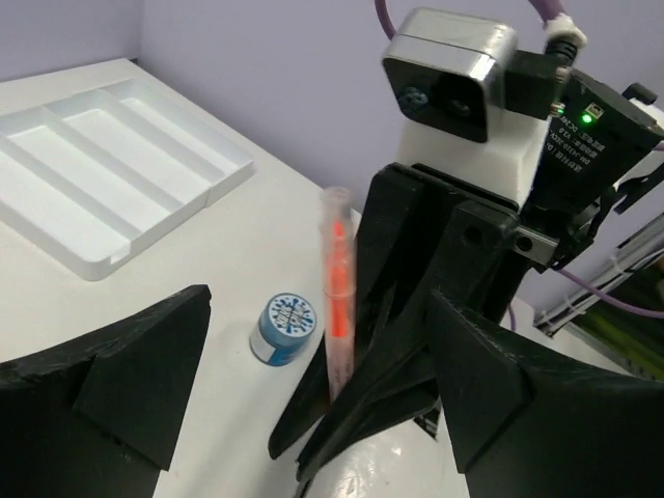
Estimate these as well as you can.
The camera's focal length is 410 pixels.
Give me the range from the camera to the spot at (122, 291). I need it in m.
0.483
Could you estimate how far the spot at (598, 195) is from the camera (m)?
0.200
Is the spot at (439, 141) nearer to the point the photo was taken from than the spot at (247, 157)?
Yep.
